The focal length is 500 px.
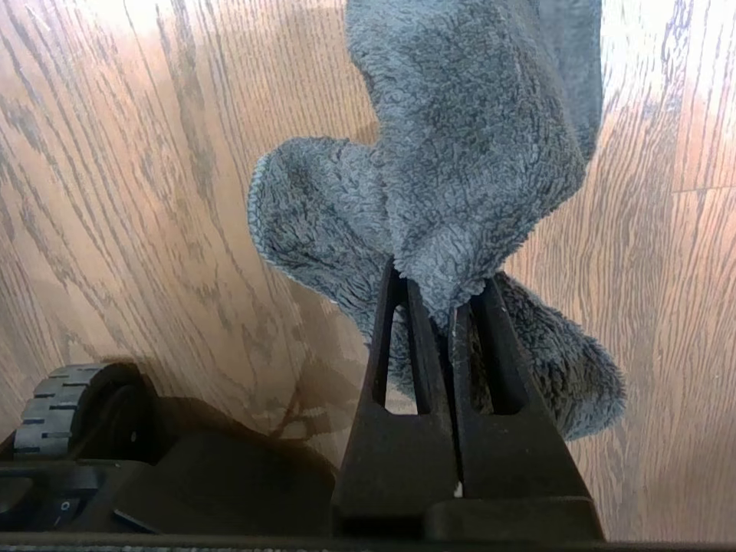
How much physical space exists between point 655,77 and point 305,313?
0.38m

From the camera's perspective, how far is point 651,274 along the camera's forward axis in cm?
46.7

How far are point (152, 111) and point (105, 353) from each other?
27.8 centimetres

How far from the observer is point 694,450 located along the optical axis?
1.839 feet

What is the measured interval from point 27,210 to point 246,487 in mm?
345

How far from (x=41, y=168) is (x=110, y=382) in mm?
217

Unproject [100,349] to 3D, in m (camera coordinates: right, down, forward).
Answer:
(-0.296, 0.082, 0.556)

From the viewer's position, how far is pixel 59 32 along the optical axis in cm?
42.3

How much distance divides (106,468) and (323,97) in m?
0.34

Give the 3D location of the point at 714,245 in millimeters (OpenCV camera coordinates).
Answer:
(335, -29, 452)

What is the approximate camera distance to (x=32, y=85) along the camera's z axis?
1.453 feet

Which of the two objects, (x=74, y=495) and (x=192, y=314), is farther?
(x=192, y=314)

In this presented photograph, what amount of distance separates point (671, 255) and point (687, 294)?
0.166 feet

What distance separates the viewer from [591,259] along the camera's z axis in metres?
0.46

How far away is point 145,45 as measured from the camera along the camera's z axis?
419 millimetres

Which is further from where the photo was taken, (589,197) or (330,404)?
(330,404)

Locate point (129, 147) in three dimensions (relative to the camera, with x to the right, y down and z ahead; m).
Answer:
(-0.216, -0.117, 0.458)

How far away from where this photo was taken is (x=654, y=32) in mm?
377

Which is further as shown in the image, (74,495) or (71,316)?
(71,316)

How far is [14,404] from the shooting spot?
59.7 cm

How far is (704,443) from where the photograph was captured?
1.821 feet
